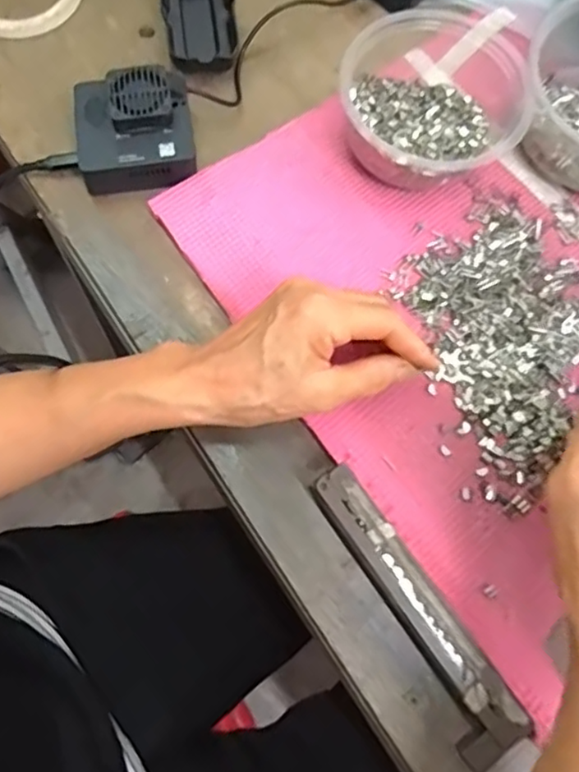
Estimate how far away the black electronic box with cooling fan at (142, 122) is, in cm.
42.3
